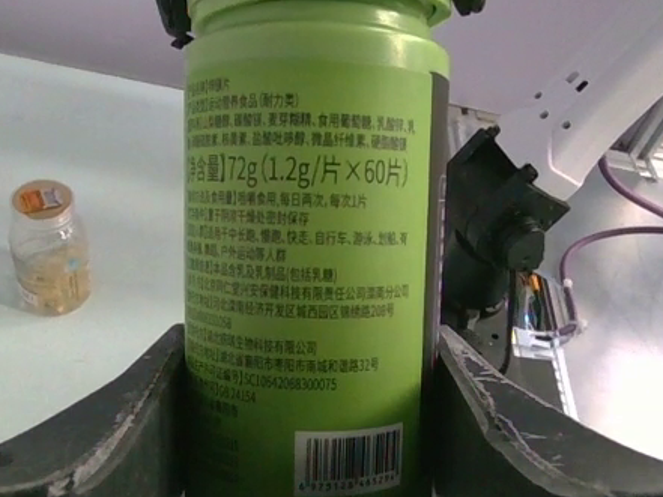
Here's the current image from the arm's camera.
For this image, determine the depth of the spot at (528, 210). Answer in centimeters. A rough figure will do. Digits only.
45
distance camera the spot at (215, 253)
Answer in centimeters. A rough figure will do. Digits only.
11
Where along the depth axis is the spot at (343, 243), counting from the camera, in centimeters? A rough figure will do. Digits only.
10
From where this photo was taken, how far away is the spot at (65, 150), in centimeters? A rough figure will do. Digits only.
60
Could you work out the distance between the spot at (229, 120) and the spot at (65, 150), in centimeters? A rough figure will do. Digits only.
55
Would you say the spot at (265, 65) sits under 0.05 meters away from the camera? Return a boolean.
false
